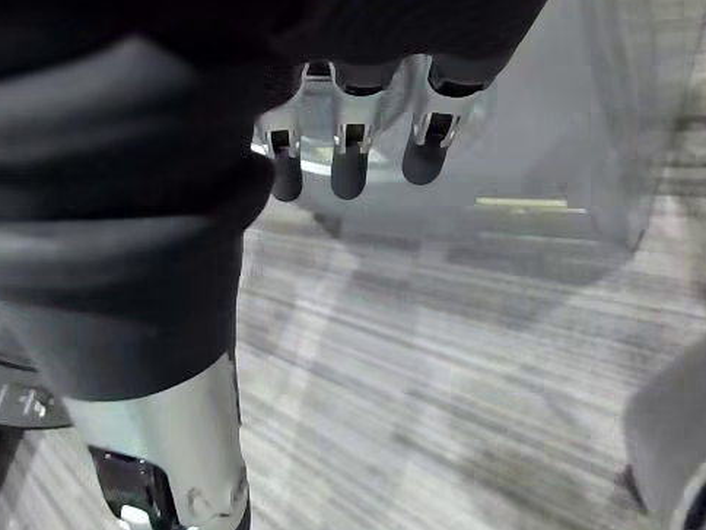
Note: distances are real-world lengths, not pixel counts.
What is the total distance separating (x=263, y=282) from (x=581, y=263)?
1.785 feet

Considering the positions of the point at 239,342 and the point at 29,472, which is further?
the point at 29,472

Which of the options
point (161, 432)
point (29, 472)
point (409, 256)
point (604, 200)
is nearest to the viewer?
point (161, 432)

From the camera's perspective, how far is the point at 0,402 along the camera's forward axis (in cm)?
40.8

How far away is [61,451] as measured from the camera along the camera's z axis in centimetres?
112.9

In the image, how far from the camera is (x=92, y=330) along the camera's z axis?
0.057 m

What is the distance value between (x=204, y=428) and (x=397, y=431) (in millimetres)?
601

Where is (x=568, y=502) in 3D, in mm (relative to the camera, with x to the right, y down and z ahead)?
(238, 265, 507)

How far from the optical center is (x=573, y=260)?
22.79 inches

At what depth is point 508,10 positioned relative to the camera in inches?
2.79

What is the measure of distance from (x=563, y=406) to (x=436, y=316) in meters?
0.193

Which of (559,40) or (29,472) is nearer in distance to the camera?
(559,40)

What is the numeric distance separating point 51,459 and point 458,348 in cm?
122.7

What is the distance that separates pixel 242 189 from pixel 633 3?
1.096 feet

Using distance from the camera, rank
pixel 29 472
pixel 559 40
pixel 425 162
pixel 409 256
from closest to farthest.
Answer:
pixel 425 162, pixel 559 40, pixel 409 256, pixel 29 472

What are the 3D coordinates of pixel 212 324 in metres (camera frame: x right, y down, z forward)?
(-0.023, 0.010, 0.069)

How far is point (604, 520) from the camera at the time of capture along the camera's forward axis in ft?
1.594

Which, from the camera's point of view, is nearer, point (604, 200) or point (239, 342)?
point (604, 200)

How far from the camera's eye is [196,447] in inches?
3.08

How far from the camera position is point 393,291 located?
2.316ft

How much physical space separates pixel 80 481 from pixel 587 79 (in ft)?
4.288

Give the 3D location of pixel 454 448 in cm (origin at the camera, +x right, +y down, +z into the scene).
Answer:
(13.2, 24.2, 58.7)

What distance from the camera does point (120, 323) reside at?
0.058 meters
